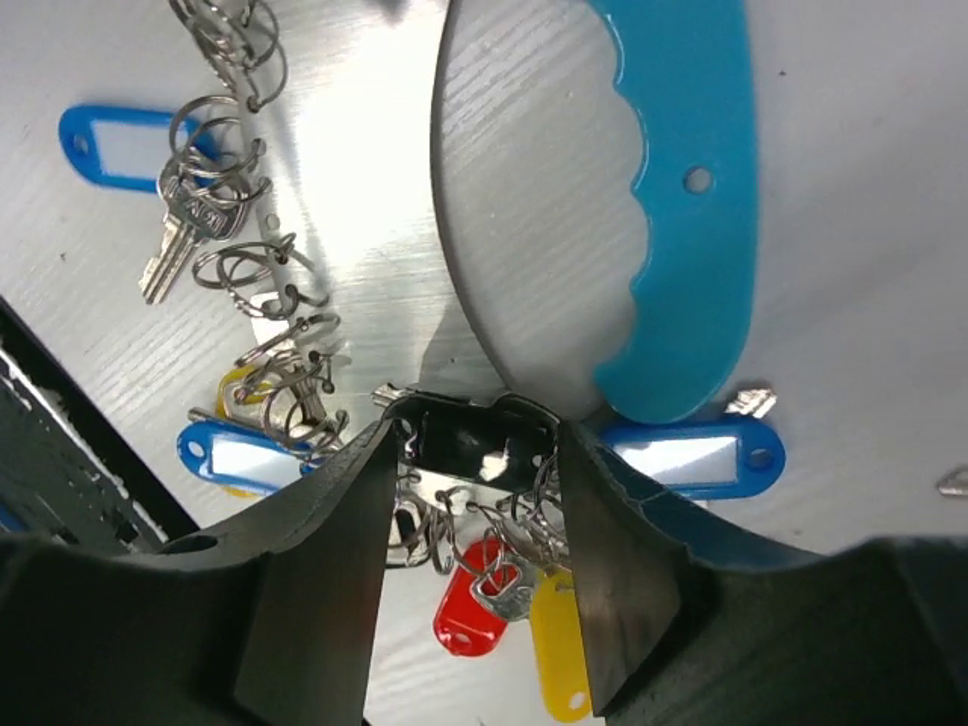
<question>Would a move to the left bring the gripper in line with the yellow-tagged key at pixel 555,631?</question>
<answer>no</answer>
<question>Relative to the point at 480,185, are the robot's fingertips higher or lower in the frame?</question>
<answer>lower</answer>
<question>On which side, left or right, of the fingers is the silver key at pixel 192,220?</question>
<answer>left</answer>
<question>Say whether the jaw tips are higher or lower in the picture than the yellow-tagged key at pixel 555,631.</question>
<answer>higher</answer>
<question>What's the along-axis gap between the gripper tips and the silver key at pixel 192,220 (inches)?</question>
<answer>2 inches</answer>
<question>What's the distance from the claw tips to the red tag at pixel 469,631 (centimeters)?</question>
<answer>7 centimeters</answer>
